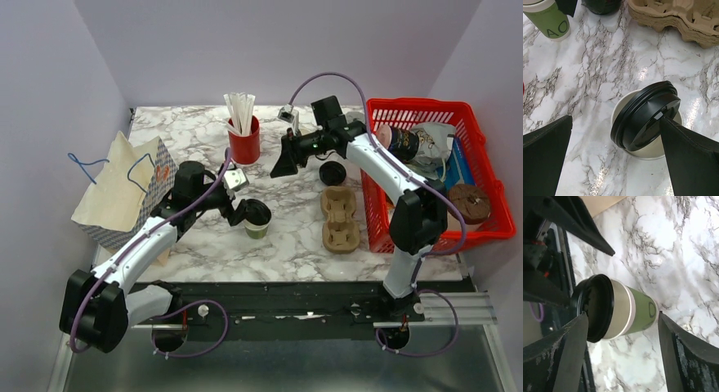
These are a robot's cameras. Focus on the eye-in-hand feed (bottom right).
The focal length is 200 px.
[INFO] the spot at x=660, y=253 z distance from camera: 14.4 inches
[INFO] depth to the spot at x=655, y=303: 14.2 inches
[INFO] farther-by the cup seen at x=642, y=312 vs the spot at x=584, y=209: 2.4 inches
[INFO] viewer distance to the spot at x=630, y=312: 10.3 inches
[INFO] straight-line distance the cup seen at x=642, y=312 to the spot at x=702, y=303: 4.0 inches
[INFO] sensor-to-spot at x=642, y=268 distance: 15.2 inches
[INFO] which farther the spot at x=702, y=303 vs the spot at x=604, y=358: The spot at x=604, y=358
